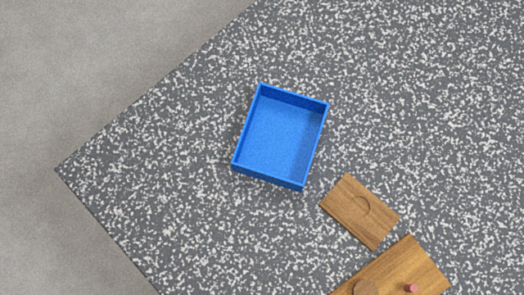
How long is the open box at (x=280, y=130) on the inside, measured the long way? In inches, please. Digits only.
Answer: 3.5
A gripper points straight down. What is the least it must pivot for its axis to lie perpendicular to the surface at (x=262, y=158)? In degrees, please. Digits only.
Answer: 0
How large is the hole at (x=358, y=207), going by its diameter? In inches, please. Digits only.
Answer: 0.9
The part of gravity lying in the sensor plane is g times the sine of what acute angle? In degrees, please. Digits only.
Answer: 15
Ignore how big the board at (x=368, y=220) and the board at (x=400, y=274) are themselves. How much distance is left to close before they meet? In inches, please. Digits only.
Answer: 0.3
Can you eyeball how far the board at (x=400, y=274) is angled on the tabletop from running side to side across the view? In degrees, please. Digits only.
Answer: 36
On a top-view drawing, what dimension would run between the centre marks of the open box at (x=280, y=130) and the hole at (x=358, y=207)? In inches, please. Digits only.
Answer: 4.4
